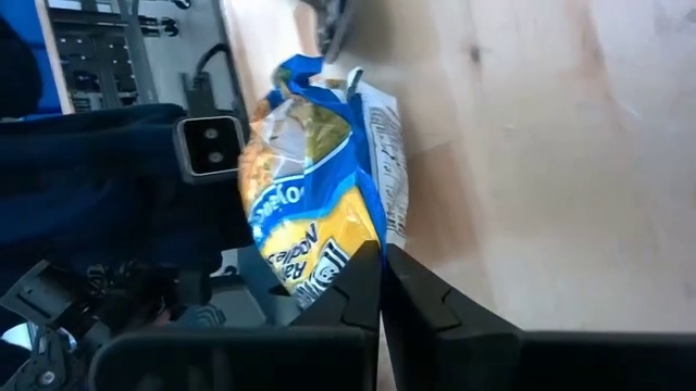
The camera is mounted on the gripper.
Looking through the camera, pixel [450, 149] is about 13.1 centimetres away.
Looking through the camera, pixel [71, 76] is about 254.6 centimetres away.
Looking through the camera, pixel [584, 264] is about 10.1 centimetres away.
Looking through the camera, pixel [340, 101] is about 12.3 centimetres away.
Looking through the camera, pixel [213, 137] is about 26.4 centimetres away.
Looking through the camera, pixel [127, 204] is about 66.6 centimetres away.
